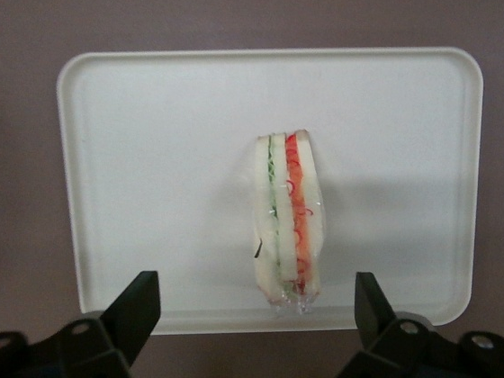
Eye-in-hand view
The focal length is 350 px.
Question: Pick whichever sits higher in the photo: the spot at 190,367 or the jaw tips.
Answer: The jaw tips

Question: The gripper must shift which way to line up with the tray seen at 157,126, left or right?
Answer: Left

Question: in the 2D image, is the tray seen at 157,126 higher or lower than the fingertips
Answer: Higher

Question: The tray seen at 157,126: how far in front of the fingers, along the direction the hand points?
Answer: 0.166 meters

